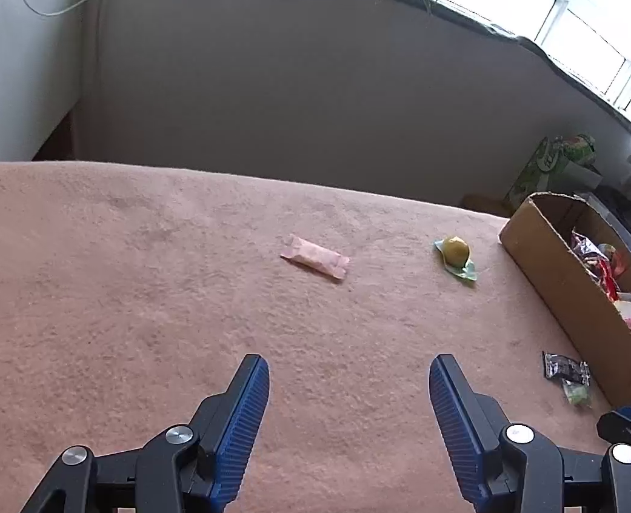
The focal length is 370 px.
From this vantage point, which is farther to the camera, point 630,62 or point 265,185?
point 630,62

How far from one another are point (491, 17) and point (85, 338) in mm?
1789

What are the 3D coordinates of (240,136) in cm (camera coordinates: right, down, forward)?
(-15.9, -25.0, 74.5)

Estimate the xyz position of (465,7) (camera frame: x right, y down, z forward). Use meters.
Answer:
(0.607, -1.071, 1.234)

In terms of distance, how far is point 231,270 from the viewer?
0.825ft

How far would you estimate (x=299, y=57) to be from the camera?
0.638 m

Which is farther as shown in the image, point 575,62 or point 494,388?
point 575,62

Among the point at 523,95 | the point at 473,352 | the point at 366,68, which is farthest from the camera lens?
the point at 523,95

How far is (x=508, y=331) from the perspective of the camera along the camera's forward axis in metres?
0.282

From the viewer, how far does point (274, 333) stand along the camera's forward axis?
0.743ft

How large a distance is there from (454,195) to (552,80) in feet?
1.389

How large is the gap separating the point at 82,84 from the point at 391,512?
0.816 meters

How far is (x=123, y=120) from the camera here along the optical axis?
66.4 centimetres

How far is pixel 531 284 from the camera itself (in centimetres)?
33.7

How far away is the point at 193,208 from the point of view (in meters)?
0.280

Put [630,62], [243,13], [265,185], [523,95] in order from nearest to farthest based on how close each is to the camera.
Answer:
[265,185]
[243,13]
[523,95]
[630,62]

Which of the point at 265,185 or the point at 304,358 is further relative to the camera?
the point at 265,185

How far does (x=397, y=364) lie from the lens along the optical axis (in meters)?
0.234

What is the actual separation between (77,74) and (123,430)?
0.693 meters

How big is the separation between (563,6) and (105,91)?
1.865 m

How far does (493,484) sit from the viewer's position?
62 millimetres

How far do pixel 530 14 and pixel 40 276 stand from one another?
1925 millimetres

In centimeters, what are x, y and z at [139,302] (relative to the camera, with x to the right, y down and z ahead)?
(-11.0, 2.8, 21.3)
